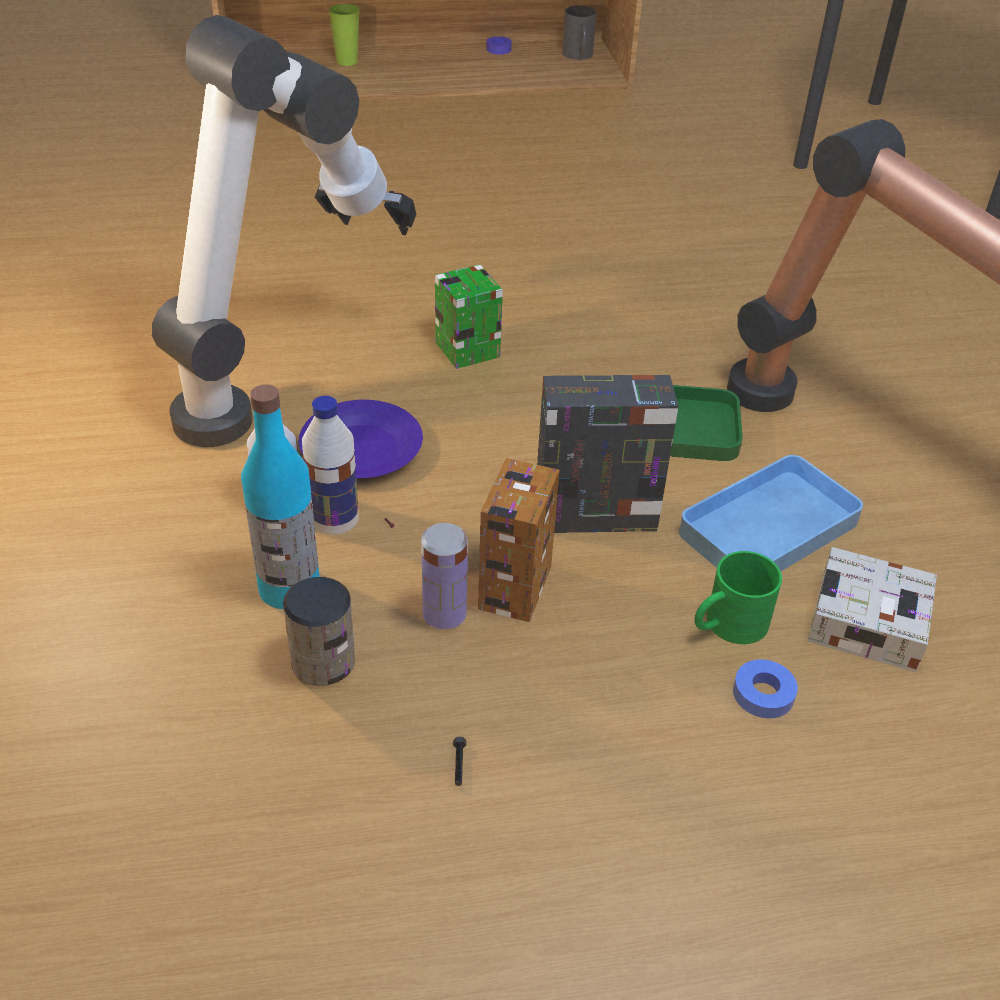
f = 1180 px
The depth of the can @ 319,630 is 1.29 m.
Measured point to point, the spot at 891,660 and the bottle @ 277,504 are 0.74 m apart.
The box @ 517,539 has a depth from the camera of 1.35 m.
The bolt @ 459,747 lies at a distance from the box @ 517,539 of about 0.24 m.
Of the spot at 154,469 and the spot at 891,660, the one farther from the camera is the spot at 154,469.
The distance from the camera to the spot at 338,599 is 1.31 m.
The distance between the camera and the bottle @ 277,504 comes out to 1.32 m.
